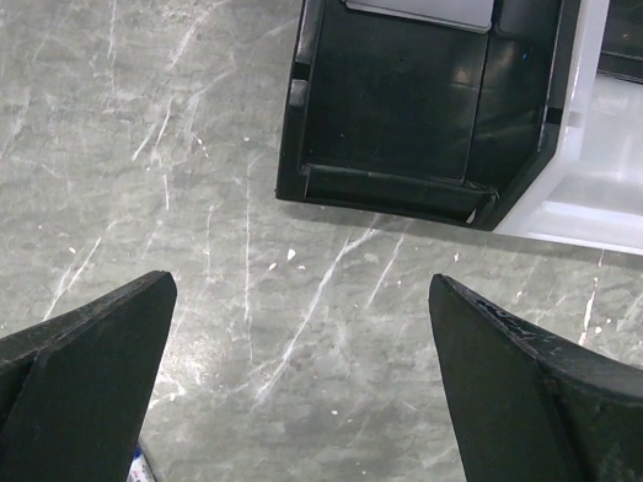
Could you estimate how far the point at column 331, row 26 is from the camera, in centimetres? 27.1 centimetres
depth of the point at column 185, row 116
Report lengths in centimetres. 27.3 centimetres
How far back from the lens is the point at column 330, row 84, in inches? 10.8 inches
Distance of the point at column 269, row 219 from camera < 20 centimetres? No
